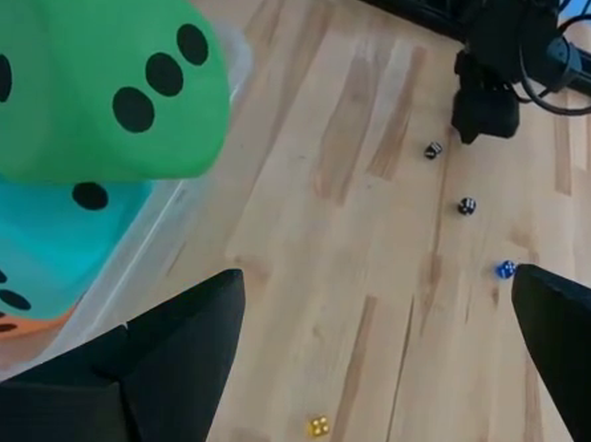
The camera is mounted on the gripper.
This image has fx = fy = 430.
How much should the hand move in the plane normal to the approach direction to point right at the bright green die near (94, 69) (centimeters)? Answer in JSON. Positive means right and down.
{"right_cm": -9.6, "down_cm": -5.2}

The gripper must shift which way to line up with the small yellow die near (319, 428), left or right? Answer in JSON.
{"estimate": "left"}

tcp to the small yellow die near (319, 428) along the approach axis, how far
I need it in centimeters. Answer in JSON.
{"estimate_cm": 15.7}

